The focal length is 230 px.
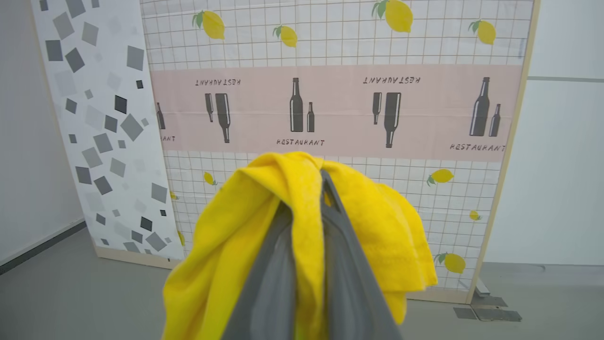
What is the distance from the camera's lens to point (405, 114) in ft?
2.40

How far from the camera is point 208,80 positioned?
0.78 m

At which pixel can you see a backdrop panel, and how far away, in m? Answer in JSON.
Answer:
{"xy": [330, 108], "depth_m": 0.756}

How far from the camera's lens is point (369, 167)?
793mm

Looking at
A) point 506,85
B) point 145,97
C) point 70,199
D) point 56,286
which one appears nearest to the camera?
point 506,85

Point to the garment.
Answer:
(378, 236)

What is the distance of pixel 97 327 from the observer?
2.624ft

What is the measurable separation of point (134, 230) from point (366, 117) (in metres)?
1.13

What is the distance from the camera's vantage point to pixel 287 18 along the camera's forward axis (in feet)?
2.27

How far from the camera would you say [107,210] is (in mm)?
1028

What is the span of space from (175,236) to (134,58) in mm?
727

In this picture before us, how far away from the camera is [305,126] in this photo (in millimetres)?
785

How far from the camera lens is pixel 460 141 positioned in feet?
2.39

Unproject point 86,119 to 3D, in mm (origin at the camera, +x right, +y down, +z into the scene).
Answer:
(-868, -160, 891)

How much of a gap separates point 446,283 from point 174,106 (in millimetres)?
1236

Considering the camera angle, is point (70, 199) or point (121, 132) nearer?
point (121, 132)

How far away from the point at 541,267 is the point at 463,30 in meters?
1.13

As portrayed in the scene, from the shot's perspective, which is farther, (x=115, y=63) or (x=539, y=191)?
(x=539, y=191)

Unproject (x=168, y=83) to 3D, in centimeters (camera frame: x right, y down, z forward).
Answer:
(-47.2, -26.9, 80.4)
